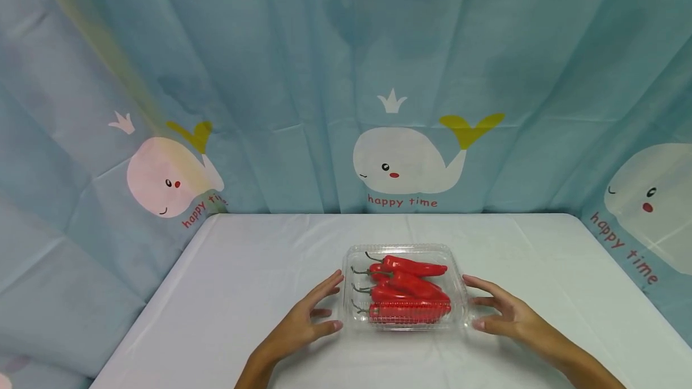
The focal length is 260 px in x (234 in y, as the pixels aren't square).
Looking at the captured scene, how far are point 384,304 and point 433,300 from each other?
0.305ft

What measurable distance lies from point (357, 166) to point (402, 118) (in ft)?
0.57

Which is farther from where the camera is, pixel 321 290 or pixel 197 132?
pixel 197 132

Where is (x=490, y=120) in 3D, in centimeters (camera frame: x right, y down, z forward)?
(27.8, -16.0, 50.4)

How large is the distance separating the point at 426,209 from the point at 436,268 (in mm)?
221

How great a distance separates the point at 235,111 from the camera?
530 millimetres

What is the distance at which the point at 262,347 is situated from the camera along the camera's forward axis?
0.39 m

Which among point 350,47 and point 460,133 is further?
point 460,133

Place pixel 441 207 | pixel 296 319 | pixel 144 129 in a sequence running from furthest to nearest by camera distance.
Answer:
pixel 441 207 → pixel 144 129 → pixel 296 319

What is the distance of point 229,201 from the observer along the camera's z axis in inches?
29.24

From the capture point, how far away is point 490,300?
0.47 meters

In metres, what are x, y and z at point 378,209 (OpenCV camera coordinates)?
(0.092, 0.046, 0.734)

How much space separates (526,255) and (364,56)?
58.1 centimetres

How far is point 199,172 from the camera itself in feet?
2.38

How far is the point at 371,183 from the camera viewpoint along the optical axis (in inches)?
26.50

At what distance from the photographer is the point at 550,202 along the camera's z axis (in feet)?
2.25

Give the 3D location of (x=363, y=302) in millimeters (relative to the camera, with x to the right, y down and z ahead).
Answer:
(35, 245, 534)

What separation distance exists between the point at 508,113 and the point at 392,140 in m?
0.22

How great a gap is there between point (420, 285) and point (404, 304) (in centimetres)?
5.2

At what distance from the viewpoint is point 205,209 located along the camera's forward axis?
76.3 cm

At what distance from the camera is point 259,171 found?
0.65 metres

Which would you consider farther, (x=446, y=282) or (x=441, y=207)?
(x=441, y=207)

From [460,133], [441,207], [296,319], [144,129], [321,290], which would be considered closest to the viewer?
[296,319]
